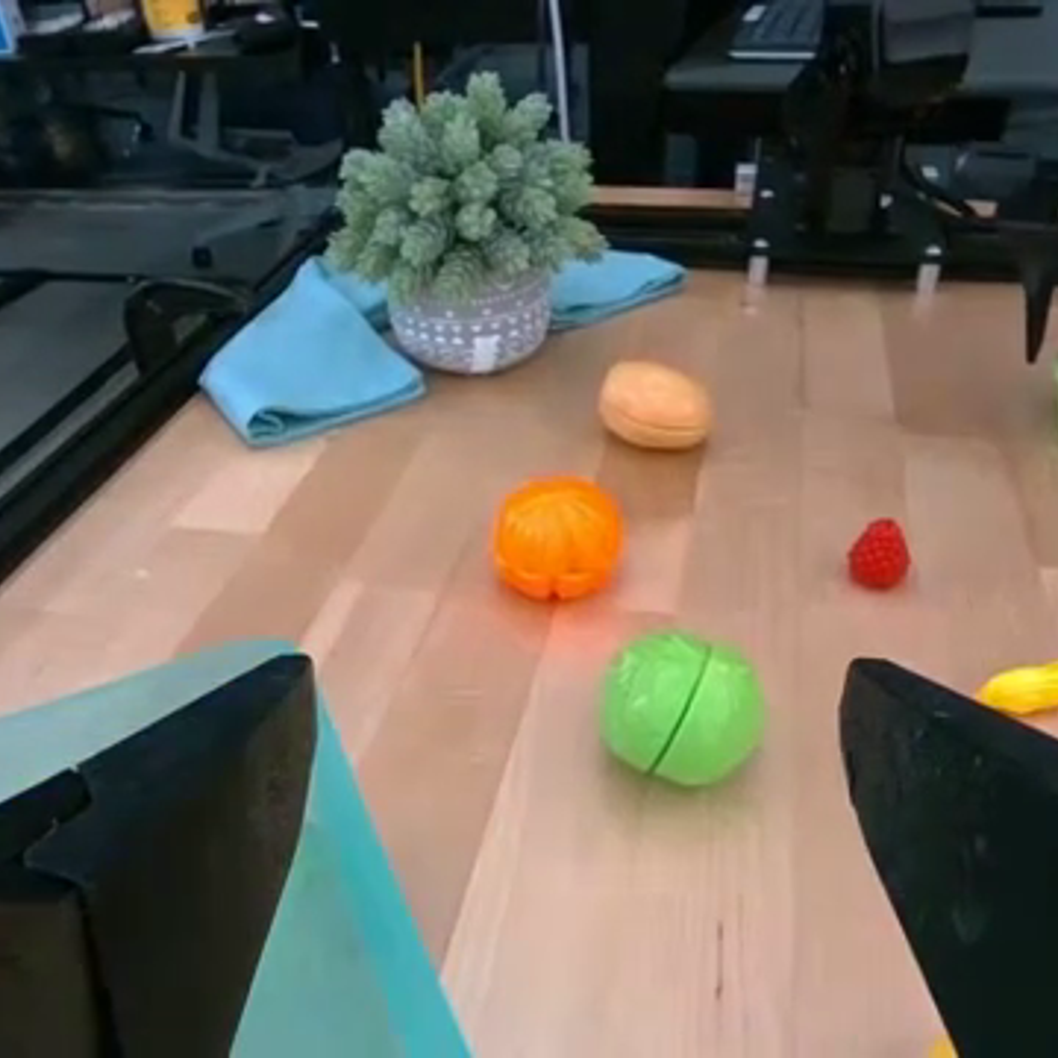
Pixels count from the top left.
1. How much is the width of the green ball? I need it in centimeters.
That'd be about 4.8 centimeters.
2. What's the z-distance of the green ball from the camera? I need it in centimeters.
Around 28.6 centimeters.
